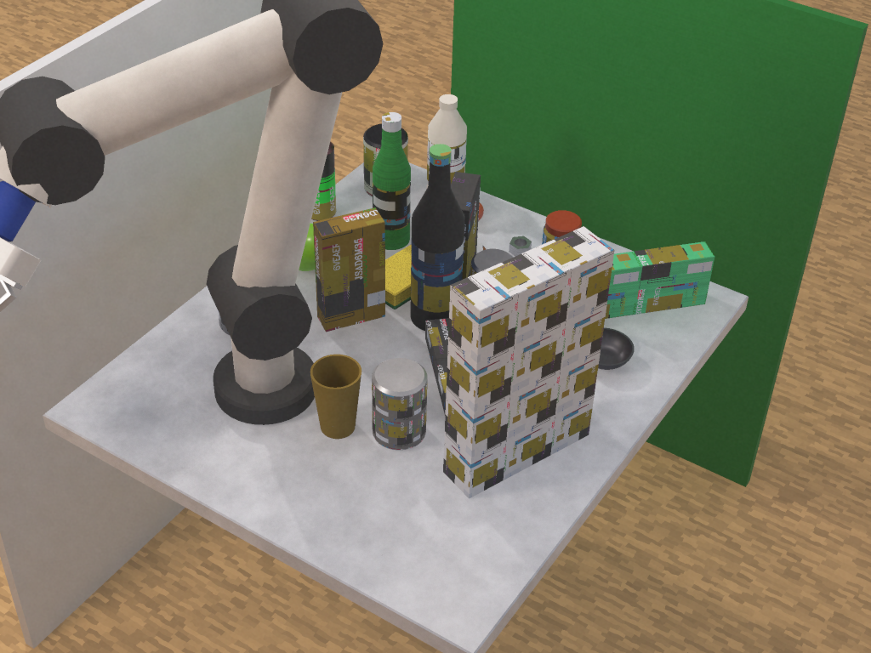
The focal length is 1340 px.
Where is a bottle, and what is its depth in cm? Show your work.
Position in the image: (435, 242)
Opposite edges: (412, 236), (464, 237)
Span in the image = sqrt((464 - 412)^2 + (237 - 236)^2) = 52 px
Actual span ≈ 7.4 cm
Distance from the camera = focal length * actual span / span in the image = 1340 * 7.4 / 52 = 190.7 cm
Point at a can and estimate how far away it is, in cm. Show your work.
Position in the image: (399, 403)
Opposite edges: (399, 358), (399, 449)
Span in the image = 449 - 358 = 91 px
Actual span ≈ 12.5 cm
Distance from the camera = focal length * actual span / span in the image = 1340 * 12.5 / 91 = 184.1 cm
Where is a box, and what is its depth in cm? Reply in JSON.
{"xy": [524, 359], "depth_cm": 166.3}
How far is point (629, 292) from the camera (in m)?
2.025
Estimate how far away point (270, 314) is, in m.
1.746
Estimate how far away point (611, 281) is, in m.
2.001
